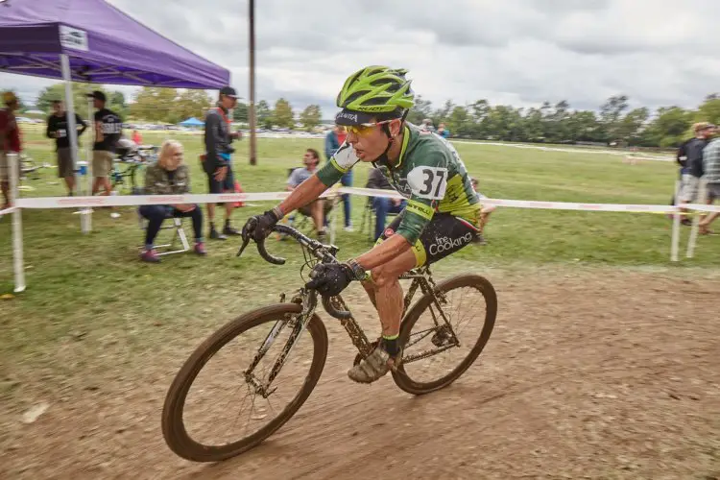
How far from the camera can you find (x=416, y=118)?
54.1m

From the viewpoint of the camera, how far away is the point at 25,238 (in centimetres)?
771

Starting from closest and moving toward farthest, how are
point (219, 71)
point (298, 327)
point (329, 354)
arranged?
1. point (298, 327)
2. point (329, 354)
3. point (219, 71)

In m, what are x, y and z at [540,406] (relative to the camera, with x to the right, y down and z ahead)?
(1.40, 1.30, 3.64)

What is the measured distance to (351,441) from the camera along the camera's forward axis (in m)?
3.17

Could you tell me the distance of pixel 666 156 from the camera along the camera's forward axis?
221 ft

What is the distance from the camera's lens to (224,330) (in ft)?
8.44

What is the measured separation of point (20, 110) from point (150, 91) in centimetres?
4563

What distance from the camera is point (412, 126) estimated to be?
3.10 metres

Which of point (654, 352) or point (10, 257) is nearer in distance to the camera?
point (654, 352)

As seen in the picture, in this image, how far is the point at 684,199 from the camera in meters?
11.0

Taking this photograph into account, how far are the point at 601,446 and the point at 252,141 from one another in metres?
19.6

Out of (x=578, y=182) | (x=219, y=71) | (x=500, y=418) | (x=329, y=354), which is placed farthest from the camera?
(x=578, y=182)

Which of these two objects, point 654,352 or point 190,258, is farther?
point 190,258

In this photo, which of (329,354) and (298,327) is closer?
(298,327)

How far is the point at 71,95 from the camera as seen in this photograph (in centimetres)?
826

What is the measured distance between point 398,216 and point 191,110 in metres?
57.7

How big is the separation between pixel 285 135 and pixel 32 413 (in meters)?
58.3

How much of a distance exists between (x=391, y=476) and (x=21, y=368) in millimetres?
3252

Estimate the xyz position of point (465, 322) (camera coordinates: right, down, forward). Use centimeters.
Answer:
(88, 69, 391)

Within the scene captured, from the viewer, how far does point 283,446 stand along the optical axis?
3.09m

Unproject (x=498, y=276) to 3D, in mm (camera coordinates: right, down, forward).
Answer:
(2098, 559, 7055)

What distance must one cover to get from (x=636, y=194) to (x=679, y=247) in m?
11.3
